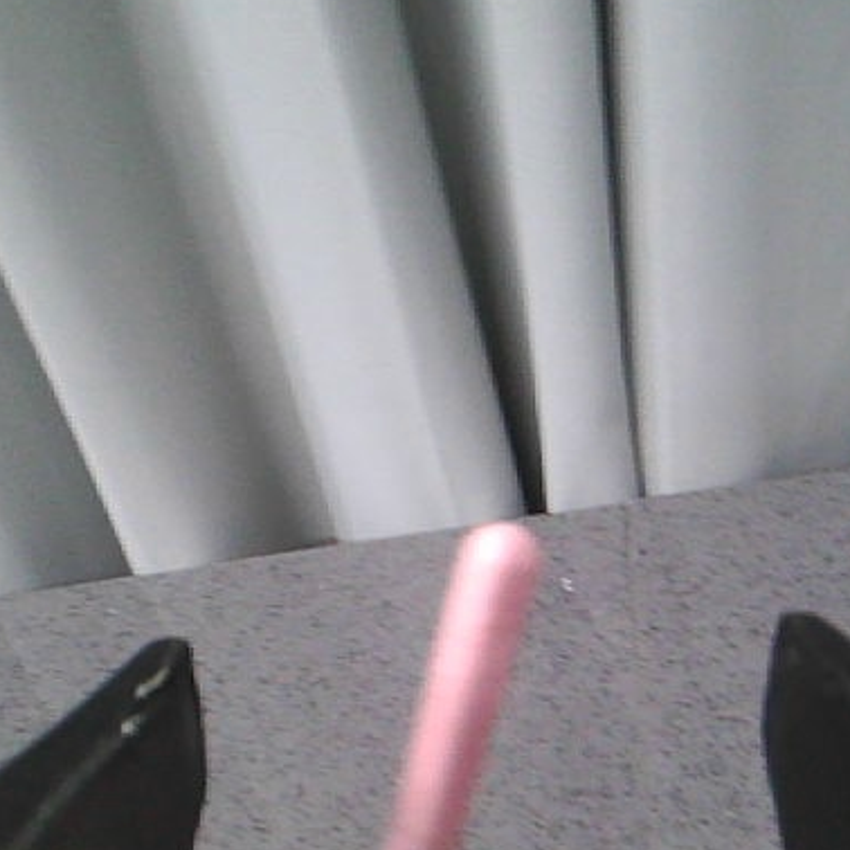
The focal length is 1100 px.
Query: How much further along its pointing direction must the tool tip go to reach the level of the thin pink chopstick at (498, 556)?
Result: 1.2 cm.
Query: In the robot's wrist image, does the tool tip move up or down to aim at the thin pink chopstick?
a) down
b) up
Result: b) up
